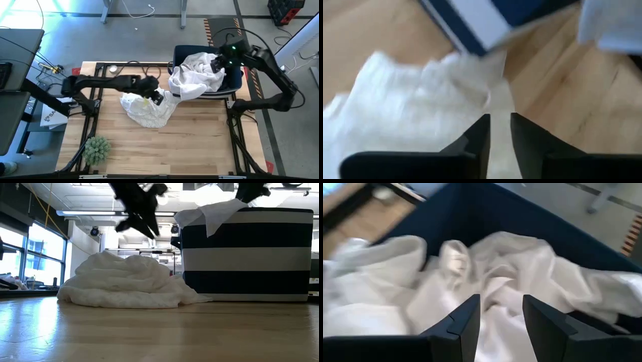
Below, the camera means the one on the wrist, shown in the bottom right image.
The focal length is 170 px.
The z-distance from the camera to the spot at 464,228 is 14.0 inches.
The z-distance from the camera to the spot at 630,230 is 55.1 inches.
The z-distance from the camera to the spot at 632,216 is 57.1 inches.
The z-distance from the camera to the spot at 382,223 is 23.6 inches.
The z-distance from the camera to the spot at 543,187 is 66.3 inches.
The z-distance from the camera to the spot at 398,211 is 24.2 inches.
